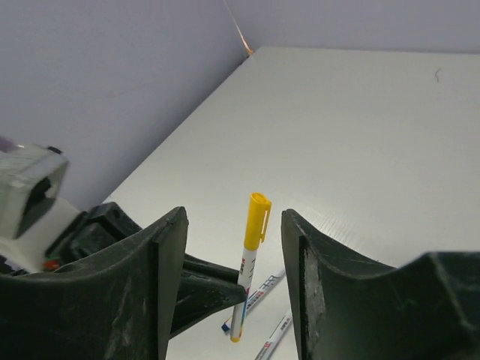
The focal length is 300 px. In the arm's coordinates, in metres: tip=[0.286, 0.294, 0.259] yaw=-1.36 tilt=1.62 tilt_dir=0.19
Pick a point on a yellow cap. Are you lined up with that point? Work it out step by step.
Yellow cap: pixel (260, 205)
Where the gripper would land, going straight down: (340, 335)
Error right in the picture ≈ -0.002 m
Error up in the picture ≈ 0.028 m
Picture right, in the arm's axes = (cos(yaw), sin(yaw)) = (cos(-1.36), sin(-1.36)) = (0.209, -0.978)
Picture up, in the arm's axes = (-sin(yaw), cos(yaw)) = (0.978, 0.209)
Move = error right × picture right + error up × picture up = -0.002 × (0.209, -0.978) + 0.028 × (0.978, 0.209) = (0.027, 0.008) m
New position = tip + move = (0.286, 0.294) + (0.027, 0.008) = (0.313, 0.302) m
Distance to move = √(0.027² + 0.008²) = 0.028 m
Lined up (within 0.02 m)? 0.028 ≥ 0.02, so no
